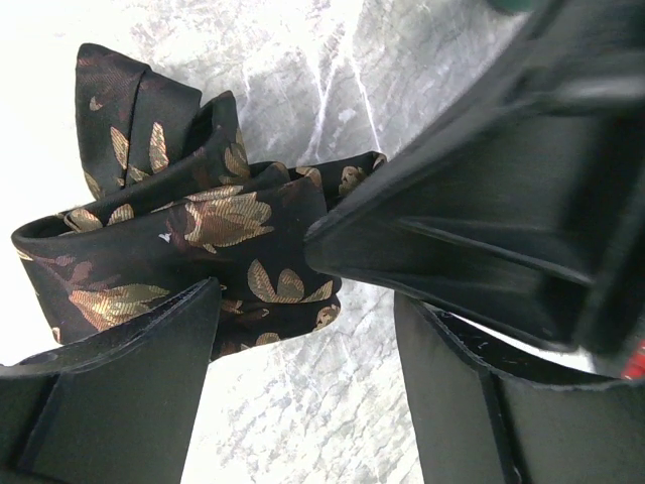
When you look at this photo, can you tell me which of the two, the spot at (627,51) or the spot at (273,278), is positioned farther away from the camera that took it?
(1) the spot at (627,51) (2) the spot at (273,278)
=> 2
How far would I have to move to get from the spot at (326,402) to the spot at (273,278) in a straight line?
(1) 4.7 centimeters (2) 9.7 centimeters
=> 2
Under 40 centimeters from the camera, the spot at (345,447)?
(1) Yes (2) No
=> 1
